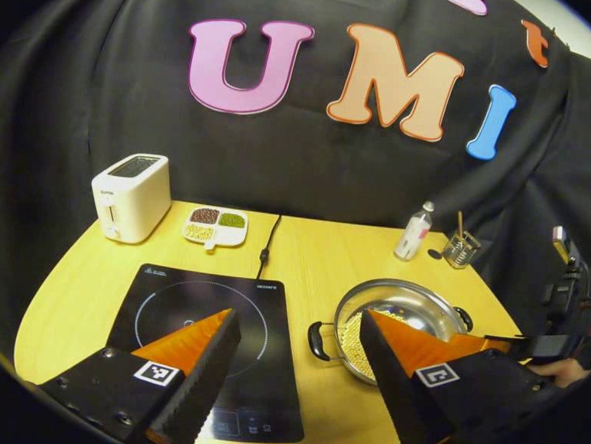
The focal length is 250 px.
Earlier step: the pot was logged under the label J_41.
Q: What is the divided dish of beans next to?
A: The divided dish is next to the toaster.
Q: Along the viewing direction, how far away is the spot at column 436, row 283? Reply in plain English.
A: Around 55 cm.
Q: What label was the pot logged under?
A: The pot was logged under the label J_41.
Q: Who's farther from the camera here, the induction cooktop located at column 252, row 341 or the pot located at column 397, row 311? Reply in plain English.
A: The pot, I'd say.
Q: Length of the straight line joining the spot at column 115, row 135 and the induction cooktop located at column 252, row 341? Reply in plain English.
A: It comes to 70 cm.
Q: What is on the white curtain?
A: The curtain is black; it has colorful letters on it.
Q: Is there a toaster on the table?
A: Yes, a white one.
